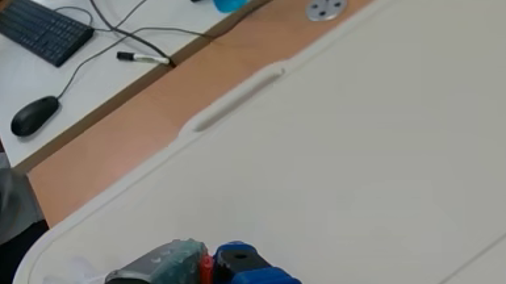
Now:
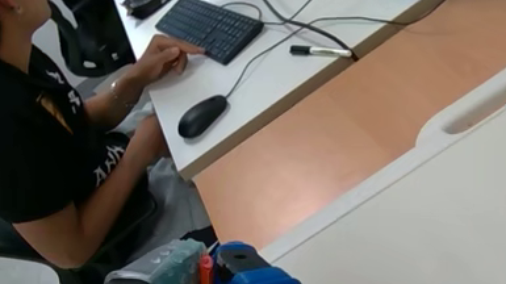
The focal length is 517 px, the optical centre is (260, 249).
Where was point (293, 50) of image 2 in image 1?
[120, 56]
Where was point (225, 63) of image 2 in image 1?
[57, 65]
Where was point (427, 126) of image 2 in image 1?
[187, 125]
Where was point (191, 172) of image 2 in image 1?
[25, 168]
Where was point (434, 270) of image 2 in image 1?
[176, 229]
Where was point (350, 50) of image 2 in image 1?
[168, 58]
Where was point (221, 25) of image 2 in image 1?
[54, 28]
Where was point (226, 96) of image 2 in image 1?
[58, 97]
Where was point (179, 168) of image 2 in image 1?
[13, 164]
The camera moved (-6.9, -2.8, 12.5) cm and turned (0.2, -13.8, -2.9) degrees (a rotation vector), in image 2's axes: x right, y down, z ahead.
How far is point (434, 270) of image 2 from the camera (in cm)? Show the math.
In image 1: (176, 229)
Lens distortion: small
Without the rotation = (176, 229) rotated by (-0.2, 13.8, 2.9) degrees = (302, 230)
Disparity in x = 302 - 434 = -132 px
Pixels from centre = 302 - 260 = 42 px
Depth = (focal length * move right - pixels from centre * move ahead) / disparity = (517 * (-6.9) - 42 * 12.5) / (-132) = (-3567.3 - 525) / (-132) = -4092.3 / (-132) = 31.0 cm
